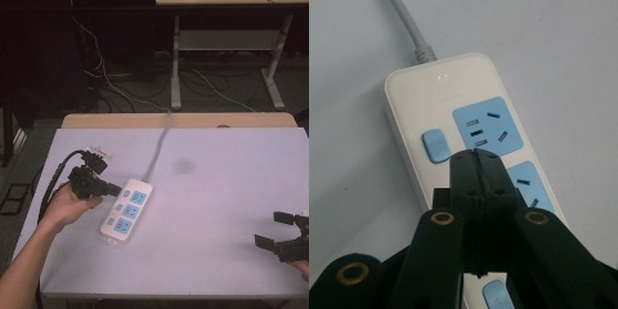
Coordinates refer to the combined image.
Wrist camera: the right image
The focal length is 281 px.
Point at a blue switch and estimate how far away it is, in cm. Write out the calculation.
Position in the image: (435, 144)
Opposite edges: (430, 131), (442, 160)
Apparent size = √((442 − 430)² + (160 − 131)²) = 31 px
Actual size ≈ 1.8 cm
Distance = focal length × actual size ÷ apparent size = 281 × 1.8 ÷ 31 = 16.3 cm
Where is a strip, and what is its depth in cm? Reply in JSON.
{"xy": [451, 90], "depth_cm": 16.5}
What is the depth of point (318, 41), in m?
0.18
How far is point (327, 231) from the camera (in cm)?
15.7
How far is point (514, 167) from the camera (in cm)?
16.0
